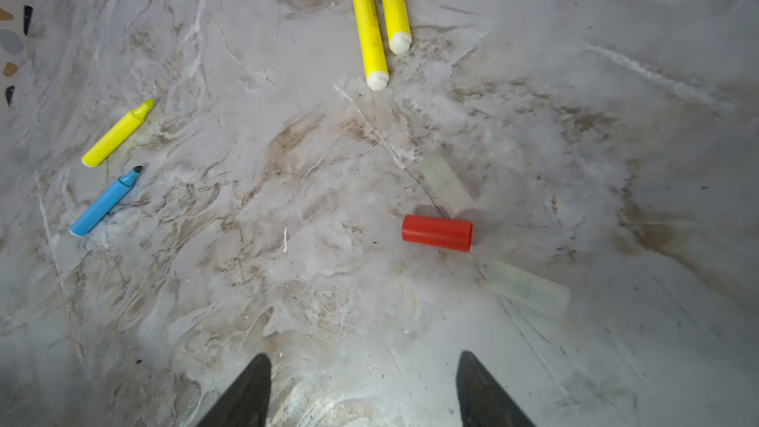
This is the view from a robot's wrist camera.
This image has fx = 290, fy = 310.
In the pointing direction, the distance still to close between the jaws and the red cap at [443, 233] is 3.0 inches.
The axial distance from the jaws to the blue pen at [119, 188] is 8.6 inches.
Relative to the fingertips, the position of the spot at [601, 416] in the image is lower.
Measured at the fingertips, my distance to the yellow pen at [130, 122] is 14.2 inches.
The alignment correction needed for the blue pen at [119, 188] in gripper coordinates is 10.0 inches to the left and 1.4 inches down.
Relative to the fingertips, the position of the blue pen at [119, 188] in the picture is higher.
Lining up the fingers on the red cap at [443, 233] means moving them 1.8 inches to the right and 0.0 inches up.
